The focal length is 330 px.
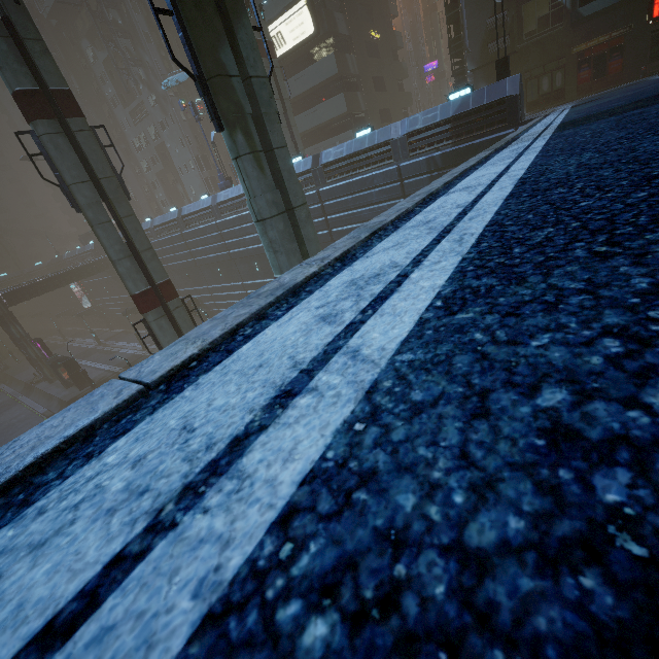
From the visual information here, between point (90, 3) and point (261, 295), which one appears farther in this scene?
point (90, 3)

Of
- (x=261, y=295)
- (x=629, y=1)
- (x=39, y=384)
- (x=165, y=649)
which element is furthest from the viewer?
(x=39, y=384)

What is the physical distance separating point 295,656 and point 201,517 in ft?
0.99

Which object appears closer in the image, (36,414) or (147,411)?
(147,411)

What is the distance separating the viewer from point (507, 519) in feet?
1.50

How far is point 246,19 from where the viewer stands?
29.6 ft

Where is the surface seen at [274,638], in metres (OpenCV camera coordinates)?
(-0.07, 0.39, 0.41)

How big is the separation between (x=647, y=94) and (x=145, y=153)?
61942 mm

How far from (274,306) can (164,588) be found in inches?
50.4

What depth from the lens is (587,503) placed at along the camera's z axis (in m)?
0.44

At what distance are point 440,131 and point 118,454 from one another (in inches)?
833

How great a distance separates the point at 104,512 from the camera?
706 millimetres

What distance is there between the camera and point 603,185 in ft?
5.84

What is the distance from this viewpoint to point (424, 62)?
176 ft

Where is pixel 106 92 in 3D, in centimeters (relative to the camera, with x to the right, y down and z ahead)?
(-3351, -3568, 4953)

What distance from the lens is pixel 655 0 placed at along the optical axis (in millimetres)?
18938

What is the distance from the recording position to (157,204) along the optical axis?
57.4 meters

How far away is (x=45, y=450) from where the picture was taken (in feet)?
3.22

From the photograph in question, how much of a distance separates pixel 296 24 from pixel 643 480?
126ft

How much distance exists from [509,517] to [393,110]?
4568 centimetres

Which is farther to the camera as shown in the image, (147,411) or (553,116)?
(553,116)

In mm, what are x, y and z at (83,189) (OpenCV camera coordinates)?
(-11220, -6375, 15055)

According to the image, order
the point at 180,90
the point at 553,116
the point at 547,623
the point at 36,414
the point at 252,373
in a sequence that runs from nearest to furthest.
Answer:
the point at 547,623 < the point at 252,373 < the point at 553,116 < the point at 36,414 < the point at 180,90
